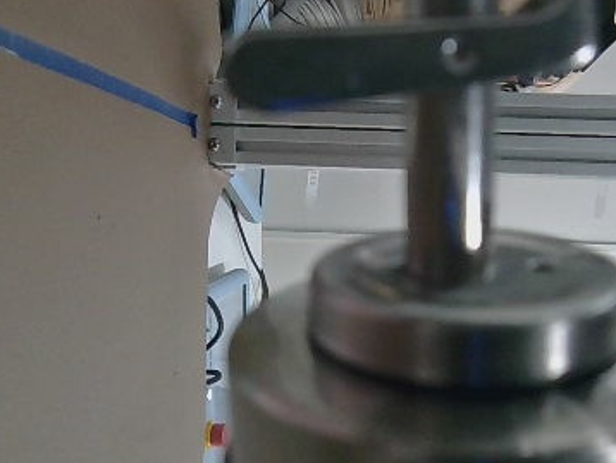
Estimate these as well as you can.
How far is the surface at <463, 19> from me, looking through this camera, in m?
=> 0.141 m
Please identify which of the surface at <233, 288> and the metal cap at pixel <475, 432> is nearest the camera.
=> the metal cap at pixel <475, 432>
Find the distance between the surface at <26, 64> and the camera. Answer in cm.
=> 36.8 cm
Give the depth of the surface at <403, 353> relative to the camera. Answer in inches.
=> 6.2 in
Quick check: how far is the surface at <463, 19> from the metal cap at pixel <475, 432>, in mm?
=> 75 mm
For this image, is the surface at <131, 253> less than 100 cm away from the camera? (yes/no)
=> yes
